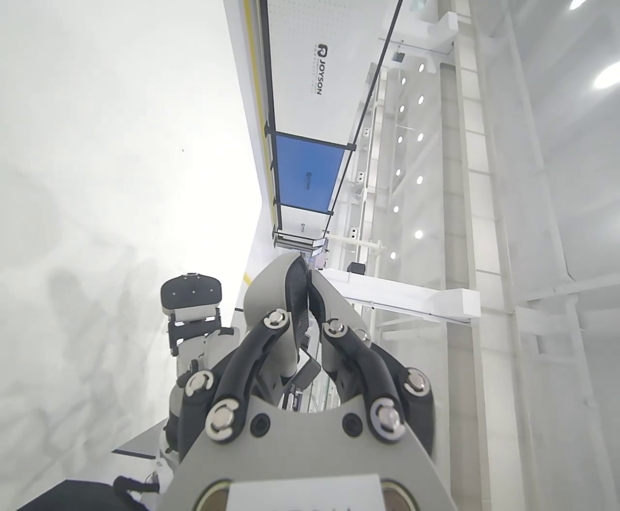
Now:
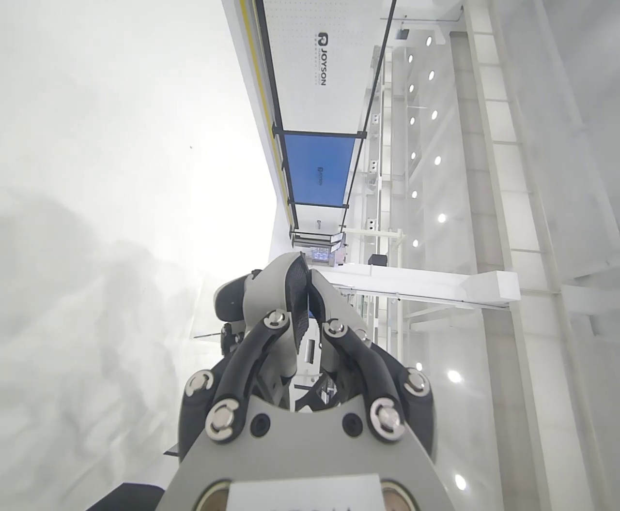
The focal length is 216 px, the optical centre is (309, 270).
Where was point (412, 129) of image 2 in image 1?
[399, 147]
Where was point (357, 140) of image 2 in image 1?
[346, 151]
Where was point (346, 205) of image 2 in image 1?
[330, 212]
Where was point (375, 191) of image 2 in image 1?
[360, 201]
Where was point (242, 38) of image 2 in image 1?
[243, 36]
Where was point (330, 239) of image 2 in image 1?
[312, 243]
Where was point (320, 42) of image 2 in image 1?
[320, 53]
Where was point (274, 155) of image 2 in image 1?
[264, 155]
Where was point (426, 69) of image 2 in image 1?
[416, 93]
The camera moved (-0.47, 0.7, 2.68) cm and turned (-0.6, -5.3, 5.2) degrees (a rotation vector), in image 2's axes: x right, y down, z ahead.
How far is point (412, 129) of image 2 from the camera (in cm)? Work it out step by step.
Same point in image 1: (399, 147)
Lens distortion: small
Without the rotation = (399, 147) rotated by (0.6, 5.3, -5.2) degrees = (412, 130)
Shift in y = 130 - 129 = 1 px, too small to triangulate
Estimated depth ≈ 617.0 cm
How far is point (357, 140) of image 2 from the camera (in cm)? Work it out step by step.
Same point in image 1: (346, 151)
Lens distortion: small
Without the rotation = (346, 151) rotated by (0.6, 5.3, -5.2) degrees = (356, 142)
Shift in y = 142 - 140 = 2 px, too small to triangulate
Estimated depth ≈ 250.8 cm
